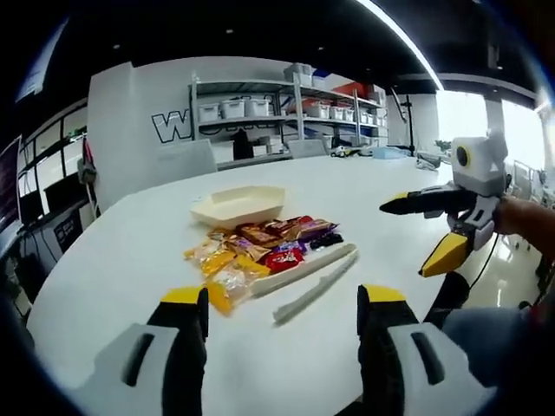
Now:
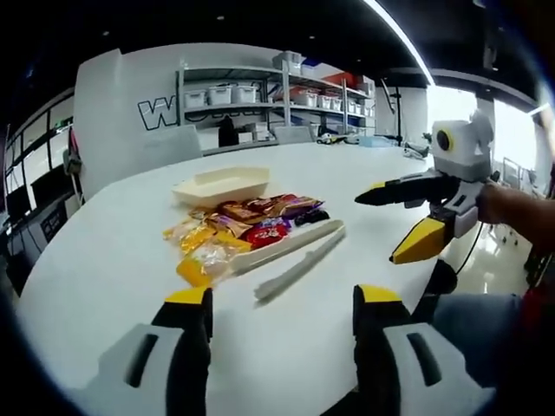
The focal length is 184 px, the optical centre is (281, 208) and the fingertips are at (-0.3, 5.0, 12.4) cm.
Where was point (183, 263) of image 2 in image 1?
[205, 285]
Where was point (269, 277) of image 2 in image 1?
[286, 301]
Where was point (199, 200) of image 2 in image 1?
[217, 222]
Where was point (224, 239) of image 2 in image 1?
[243, 263]
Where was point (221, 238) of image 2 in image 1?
[241, 262]
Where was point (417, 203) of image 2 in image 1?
[435, 214]
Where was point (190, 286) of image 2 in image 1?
[213, 307]
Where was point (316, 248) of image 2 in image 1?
[330, 273]
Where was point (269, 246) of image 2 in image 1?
[286, 271]
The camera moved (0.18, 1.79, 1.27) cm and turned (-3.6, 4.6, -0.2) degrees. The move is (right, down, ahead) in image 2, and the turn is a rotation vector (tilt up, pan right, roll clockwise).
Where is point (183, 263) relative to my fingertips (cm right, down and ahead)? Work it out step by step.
Match in image 1: (205, 285)
Lens distortion: too large to triangulate
Estimated depth ≈ 16.2 cm
Right of the camera ≈ -9.9 cm
Down from the camera ≈ 5.6 cm
From the fingertips = (right, down, depth) - fingertips = (-9.9, 5.6, 16.2) - (-0.3, 5.0, 12.4) = (-9.6, 0.6, 3.8) cm
Between the fingers? no
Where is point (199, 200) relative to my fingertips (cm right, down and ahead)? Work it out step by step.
Match in image 1: (217, 222)
Lens distortion: too large to triangulate
Estimated depth ≈ 27.7 cm
Right of the camera ≈ -13.3 cm
Down from the camera ≈ -1.3 cm
From the fingertips = (right, down, depth) - fingertips = (-13.3, -1.3, 27.7) - (-0.3, 5.0, 12.4) = (-13.0, -6.3, 15.3) cm
Between the fingers? no
